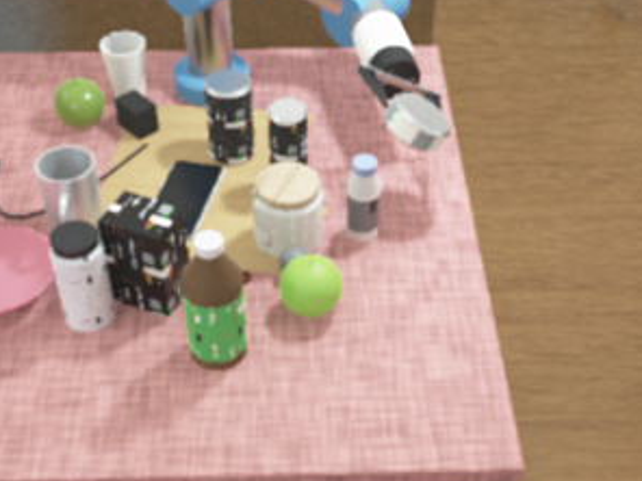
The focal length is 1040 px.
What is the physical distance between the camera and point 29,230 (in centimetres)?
133.8

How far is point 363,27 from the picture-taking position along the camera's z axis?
1.470m

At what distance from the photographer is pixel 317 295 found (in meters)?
1.226

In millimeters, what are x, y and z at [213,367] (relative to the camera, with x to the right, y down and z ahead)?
(-126, 148, 1202)

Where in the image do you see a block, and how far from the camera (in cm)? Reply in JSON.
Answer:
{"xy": [137, 115], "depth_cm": 151.0}

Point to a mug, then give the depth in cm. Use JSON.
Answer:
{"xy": [70, 193], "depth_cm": 131.4}

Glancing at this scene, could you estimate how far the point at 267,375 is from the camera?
3.940ft

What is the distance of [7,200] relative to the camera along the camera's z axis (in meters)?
1.435

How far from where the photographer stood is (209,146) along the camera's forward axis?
1.498 m

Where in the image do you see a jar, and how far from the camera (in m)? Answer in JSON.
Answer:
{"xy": [81, 276], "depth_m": 1.183}

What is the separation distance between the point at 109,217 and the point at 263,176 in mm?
213

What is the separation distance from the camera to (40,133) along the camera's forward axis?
1551mm

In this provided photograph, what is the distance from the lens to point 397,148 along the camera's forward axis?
1528 mm

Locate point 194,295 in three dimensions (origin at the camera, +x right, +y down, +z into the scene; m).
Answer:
(-0.139, 0.061, 1.130)

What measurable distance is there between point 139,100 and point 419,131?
1.482 feet
